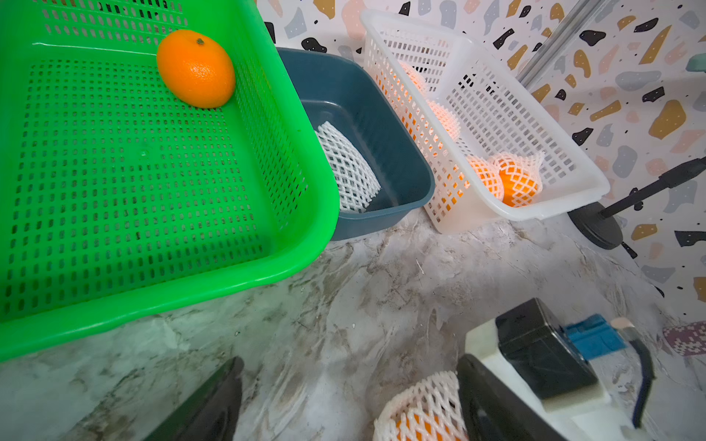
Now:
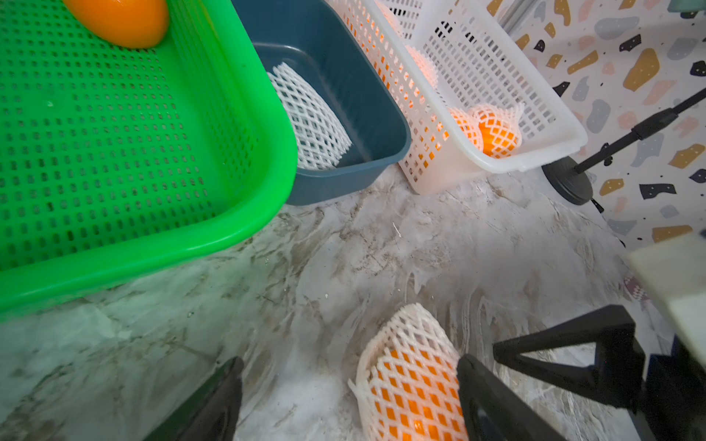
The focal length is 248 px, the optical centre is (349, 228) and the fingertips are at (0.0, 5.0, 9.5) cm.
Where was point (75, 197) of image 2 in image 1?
[156, 228]
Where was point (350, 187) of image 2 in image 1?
[378, 227]
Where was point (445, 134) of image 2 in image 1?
[467, 181]
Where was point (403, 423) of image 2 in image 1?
out of view
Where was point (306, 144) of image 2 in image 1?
[341, 190]
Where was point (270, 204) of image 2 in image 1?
[315, 247]
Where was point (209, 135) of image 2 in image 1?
[260, 178]
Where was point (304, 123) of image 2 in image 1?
[341, 171]
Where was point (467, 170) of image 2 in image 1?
[487, 215]
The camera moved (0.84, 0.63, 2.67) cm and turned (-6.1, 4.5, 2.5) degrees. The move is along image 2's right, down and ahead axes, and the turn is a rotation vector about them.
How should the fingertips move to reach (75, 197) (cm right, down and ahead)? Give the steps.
Same point in image 1: (156, 228)
Lens distortion: small
With the camera's turn undone = (156, 228) rotated by (6.1, -4.5, -2.5) degrees = (121, 210)
Parallax in x = 121 - 75 = 46 px
Pixels from centre = 121 - 349 = -228 px
Depth = (focal length × move right - pixels from centre × move ahead) / parallax = (248 × 0.84 - (-228) × 2.67) / 46 = (208.32 - (-608.76)) / 46 = 817.08 / 46 = 17.8 cm
Right of the camera = (x - centre x) × depth / focal length = (75 - 349) × 17.8 / 248 = -19.7 cm
Down from the camera = (y - centre y) × depth / focal length = (197 - 228) × 17.8 / 248 = -2.2 cm
Offset = (right, down, depth) - fingertips = (-19.7, -2.2, 17.8) - (0.0, 5.0, 9.5) = (-19.7, -7.2, 8.3) cm
Would the fingertips close on that exact spot? no
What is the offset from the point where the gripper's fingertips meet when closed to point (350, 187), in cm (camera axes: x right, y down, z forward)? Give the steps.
Same point in image 1: (378, 227)
Lens distortion: small, but non-square pixels can throw off triangulation
Depth by eye ≈ 24.0 cm
Right of the camera ≈ 0.2 cm
Down from the camera ≈ -3.8 cm
Offset = (right, down, depth) - fingertips = (0.2, -3.8, 24.0) - (0.0, 5.0, 9.5) = (0.2, -8.8, 14.5) cm
Would the fingertips close on that exact spot? no
